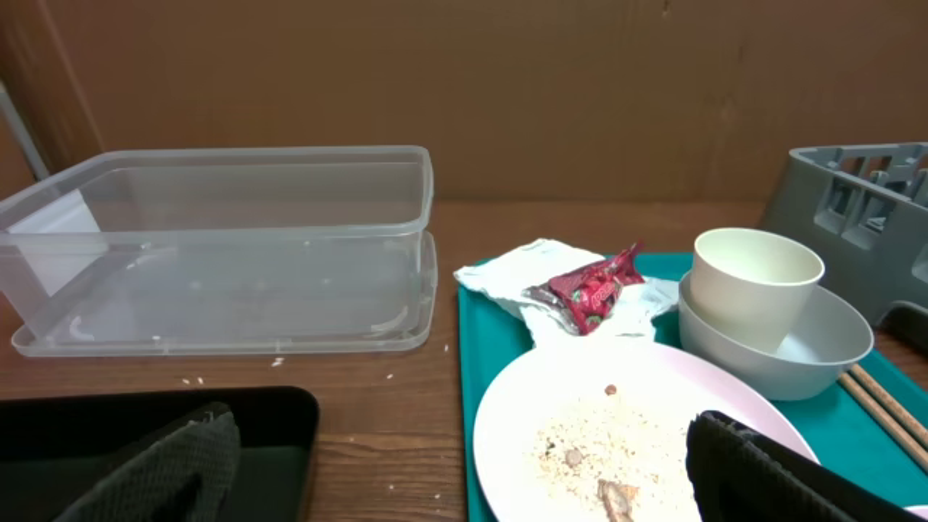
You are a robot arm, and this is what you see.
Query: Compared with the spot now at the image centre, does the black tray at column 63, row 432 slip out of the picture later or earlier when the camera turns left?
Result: later
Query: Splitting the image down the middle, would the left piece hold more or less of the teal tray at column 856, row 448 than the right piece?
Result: less
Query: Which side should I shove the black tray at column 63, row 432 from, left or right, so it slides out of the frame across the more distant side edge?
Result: left
